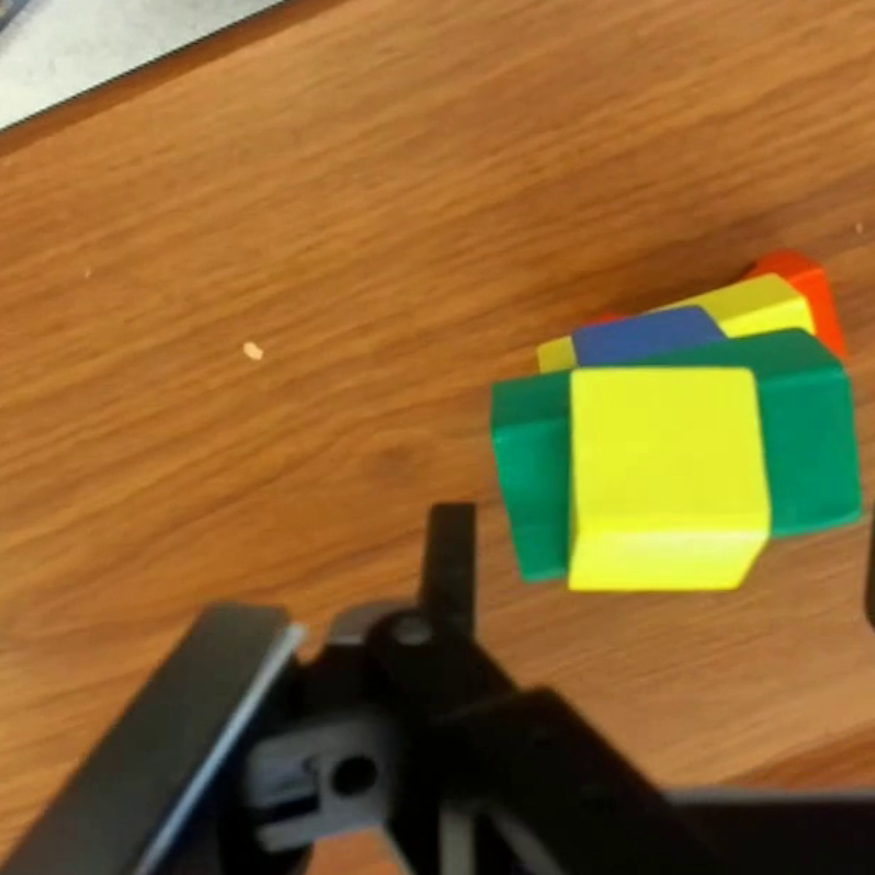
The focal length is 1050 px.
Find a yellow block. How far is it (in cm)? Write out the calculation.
Pixel: (666, 443)
Opposite edges: (669, 368), (669, 589)
Size in pixels = 589 - 368 = 221 px
Real size ≈ 3.7 cm
Distance from the camera = focal length × real size / size in pixels = 1050 × 3.7 / 221 = 17.6 cm
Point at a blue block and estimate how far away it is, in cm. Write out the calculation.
Pixel: (660, 332)
Opposite edges: (575, 351), (714, 321)
Size in pixels = √((714 - 575)² + (351 - 321)²) = 142 px
Real size ≈ 2.9 cm
Distance from the camera = focal length × real size / size in pixels = 1050 × 2.9 / 142 = 21.4 cm
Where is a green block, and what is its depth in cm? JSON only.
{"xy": [805, 394], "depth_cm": 17.0}
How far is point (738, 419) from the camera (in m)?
0.167
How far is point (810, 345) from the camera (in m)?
0.181
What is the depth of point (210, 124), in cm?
26.8
